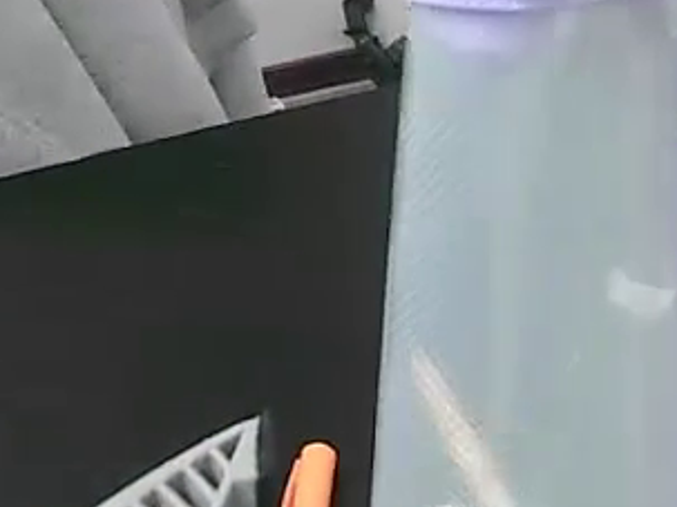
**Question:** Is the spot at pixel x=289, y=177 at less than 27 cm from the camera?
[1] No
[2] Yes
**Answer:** [1] No

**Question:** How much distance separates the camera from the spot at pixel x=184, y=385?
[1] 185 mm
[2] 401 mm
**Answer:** [2] 401 mm

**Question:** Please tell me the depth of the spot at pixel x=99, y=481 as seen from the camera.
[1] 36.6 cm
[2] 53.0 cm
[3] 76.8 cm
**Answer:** [1] 36.6 cm

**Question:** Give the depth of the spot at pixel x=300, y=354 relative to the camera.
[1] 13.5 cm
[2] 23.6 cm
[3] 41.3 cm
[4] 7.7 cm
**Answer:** [3] 41.3 cm

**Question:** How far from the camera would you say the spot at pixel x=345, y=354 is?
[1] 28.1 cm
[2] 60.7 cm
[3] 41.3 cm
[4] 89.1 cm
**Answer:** [3] 41.3 cm

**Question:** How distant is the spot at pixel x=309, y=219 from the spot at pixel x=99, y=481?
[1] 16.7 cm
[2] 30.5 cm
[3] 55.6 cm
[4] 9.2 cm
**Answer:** [1] 16.7 cm

